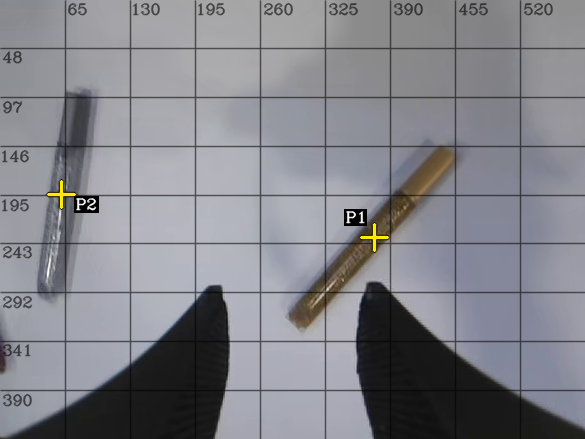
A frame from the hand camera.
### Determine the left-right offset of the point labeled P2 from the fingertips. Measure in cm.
13.8 cm left

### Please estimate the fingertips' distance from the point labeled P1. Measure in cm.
13.5 cm

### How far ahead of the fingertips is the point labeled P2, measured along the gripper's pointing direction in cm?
16.0 cm

